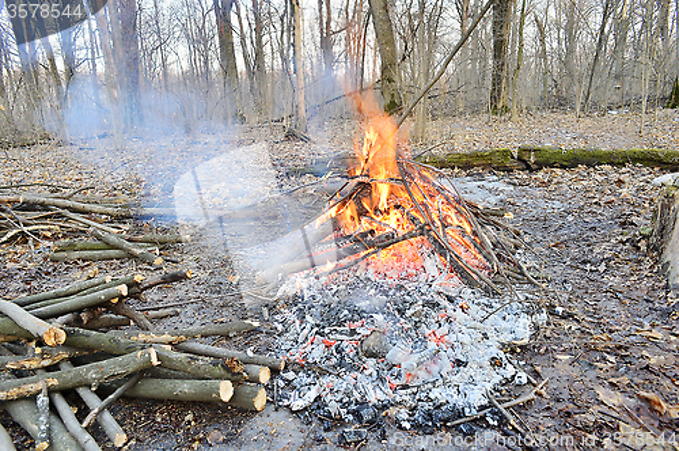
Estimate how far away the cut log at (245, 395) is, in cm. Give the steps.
Endpoints: (228, 402), (266, 402)
Real size ≈ 26.2 cm
Size in pixels = 266 - 228 = 38 px
Focal length ≈ 360 px
Depth = focal length * real size / size in pixels = 360 * 26.2 / 38 = 248.2 cm
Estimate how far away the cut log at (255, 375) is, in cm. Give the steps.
Endpoints: (244, 370), (270, 374)
Real size ≈ 19.0 cm
Size in pixels = sqrt((270 - 244)^2 + (374 - 370)^2) = 26 px
Depth = focal length * real size / size in pixels = 360 * 19.0 / 26 = 263.1 cm
